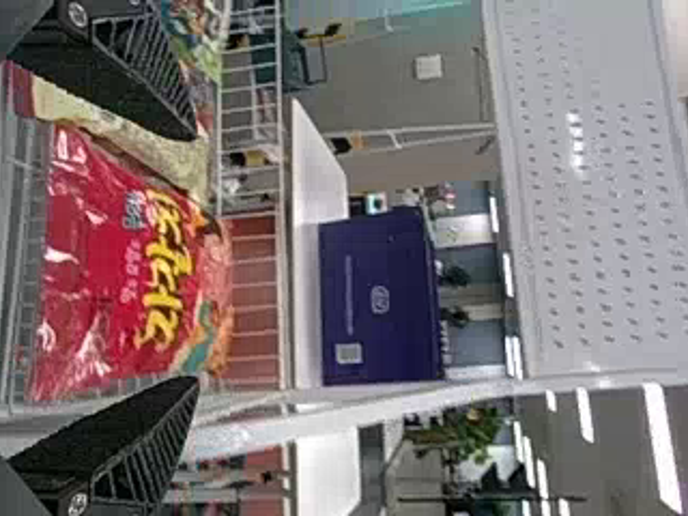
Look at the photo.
Q1. Is it the surface at x=635, y=22 or the surface at x=134, y=304 that's closer to the camera?
A1. the surface at x=134, y=304

Q2. what's the real distance the surface at x=297, y=74 to the surface at x=424, y=108
A2. ~0.64 m

Q3. Of the surface at x=345, y=373 and the surface at x=676, y=61, which has the smaller depth?
A3. the surface at x=345, y=373

Q4. How far from the surface at x=424, y=351 is the surface at x=676, y=61?
A4. ~1.90 m

Q5. Distance, the surface at x=635, y=22 to the surface at x=345, y=373?
A5. ~1.06 m

Q6. Tell me: the surface at x=424, y=108 or the surface at x=424, y=351, which is nearer the camera?
A6. the surface at x=424, y=351

